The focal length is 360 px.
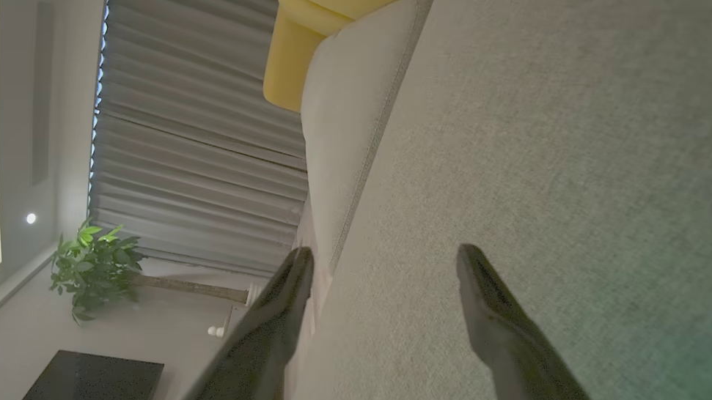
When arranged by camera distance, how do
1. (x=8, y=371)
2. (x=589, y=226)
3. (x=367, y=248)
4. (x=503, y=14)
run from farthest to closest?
(x=8, y=371) > (x=367, y=248) > (x=503, y=14) > (x=589, y=226)

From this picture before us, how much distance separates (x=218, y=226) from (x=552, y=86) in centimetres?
423.3

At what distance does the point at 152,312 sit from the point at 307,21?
2.85m

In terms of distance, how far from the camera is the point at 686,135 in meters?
0.10

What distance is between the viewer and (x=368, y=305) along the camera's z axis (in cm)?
29.2

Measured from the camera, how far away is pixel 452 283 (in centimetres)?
19.0

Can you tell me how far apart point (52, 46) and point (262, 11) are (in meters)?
1.74

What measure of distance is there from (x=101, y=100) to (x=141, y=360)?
2372mm

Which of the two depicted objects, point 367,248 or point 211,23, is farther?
point 211,23

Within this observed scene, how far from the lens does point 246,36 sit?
11.439 ft

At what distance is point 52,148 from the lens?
11.193 ft

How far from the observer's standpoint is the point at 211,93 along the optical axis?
360.5cm

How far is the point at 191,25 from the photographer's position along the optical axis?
3.40 m

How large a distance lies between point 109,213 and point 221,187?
1.17 metres

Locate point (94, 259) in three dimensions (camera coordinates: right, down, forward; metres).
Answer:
(-2.172, 0.500, 3.061)

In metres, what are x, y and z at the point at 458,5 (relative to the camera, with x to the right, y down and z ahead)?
(0.081, -0.152, 0.288)

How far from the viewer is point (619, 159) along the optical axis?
122mm

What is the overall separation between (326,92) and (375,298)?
38.23 inches

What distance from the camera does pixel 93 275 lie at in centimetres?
307.2

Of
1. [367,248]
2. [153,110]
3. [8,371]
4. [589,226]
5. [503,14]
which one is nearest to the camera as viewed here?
[589,226]

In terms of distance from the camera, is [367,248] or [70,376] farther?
[70,376]

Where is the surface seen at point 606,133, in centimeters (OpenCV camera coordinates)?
(9.3, -2.5, 12.9)

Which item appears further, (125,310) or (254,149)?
(254,149)
